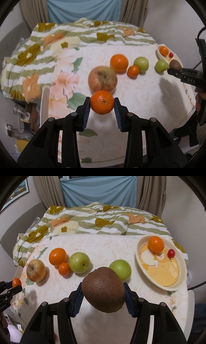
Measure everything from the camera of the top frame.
Input: Is the distance from the camera to the small mandarin at <102, 102> greater than the distance to the spot at pixel <108, 13>?
1: Yes
2: No
Output: 2
Input: Where along the depth axis is the spot at pixel <83, 48>, counting from the camera?
1: 7 cm
2: 19 cm
3: 31 cm
4: 12 cm
Output: 3
Input: What's the depth of the spot at pixel <94, 134> in this frame?
1: 7 cm
2: 15 cm
Output: 2
